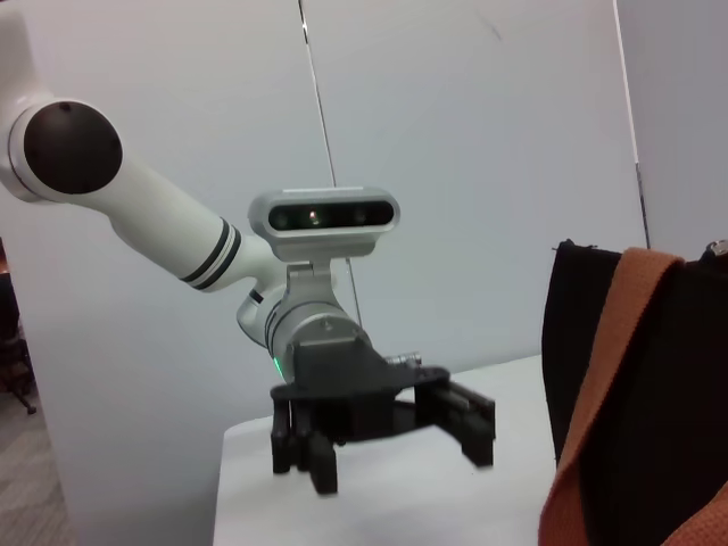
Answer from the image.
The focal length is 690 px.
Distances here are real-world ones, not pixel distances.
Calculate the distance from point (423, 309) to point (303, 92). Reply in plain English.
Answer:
Best guess: 31.7 cm.
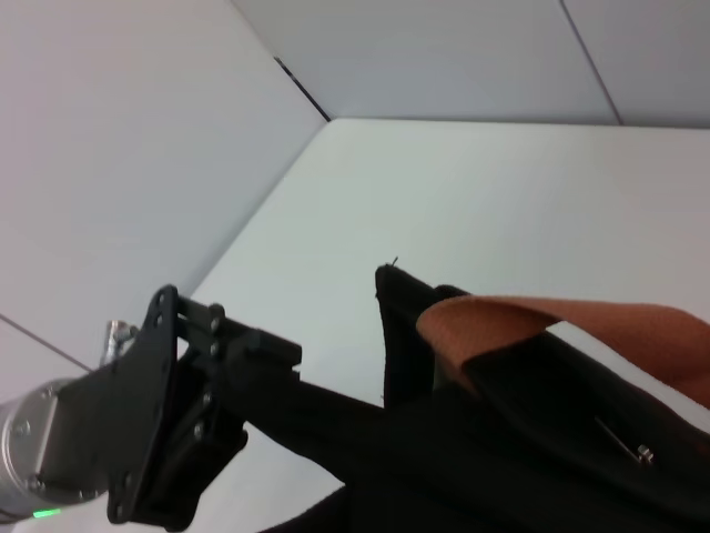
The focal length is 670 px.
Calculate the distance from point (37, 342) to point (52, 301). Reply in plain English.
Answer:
Best guess: 4.6 cm.
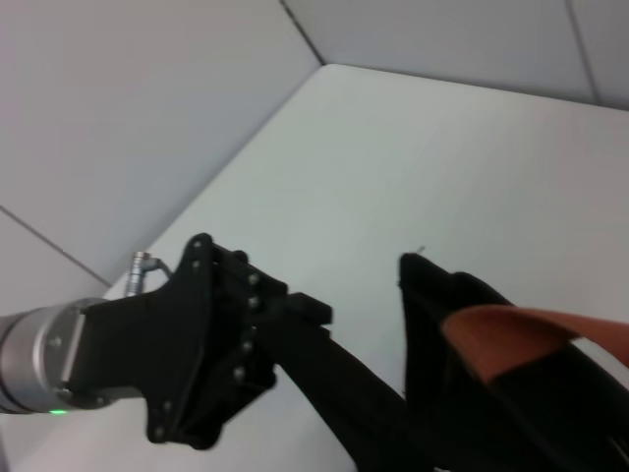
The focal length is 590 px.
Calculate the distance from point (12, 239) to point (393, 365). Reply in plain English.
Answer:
Best guess: 48.9 cm.
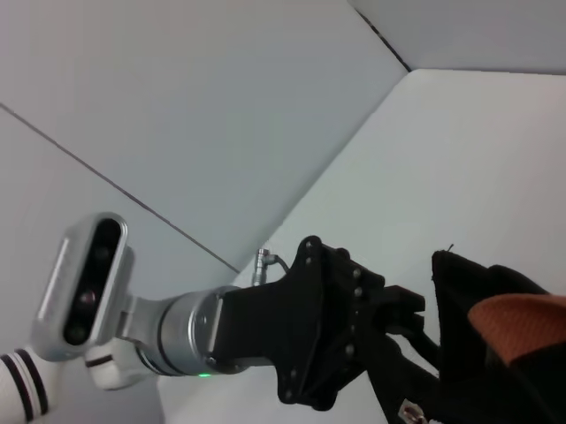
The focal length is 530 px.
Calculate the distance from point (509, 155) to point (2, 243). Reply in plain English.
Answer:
Best guess: 62.0 cm.
